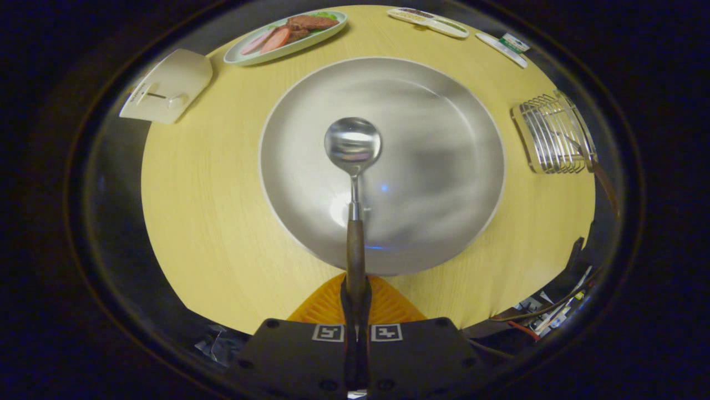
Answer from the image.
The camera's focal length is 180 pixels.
Please report the distance between the lens and the point at (x=321, y=247). It's about 5.6 inches away.
Find the real distance, not the image one, between the point at (x=346, y=74) and the point at (x=334, y=230). Looks like 6.6 inches.
From this vantage point, how far off is the point at (x=278, y=129)? 5.2 inches or so.
Is the point at (x=417, y=236) at less than 3 inches from the camera? (Y/N) N
depth from camera for the point at (x=478, y=186) That's 5.4 inches.
The point at (x=346, y=74) is how far from the camera? The depth is 4.9 inches.
depth from camera for the point at (x=334, y=230) That's 6.0 inches.
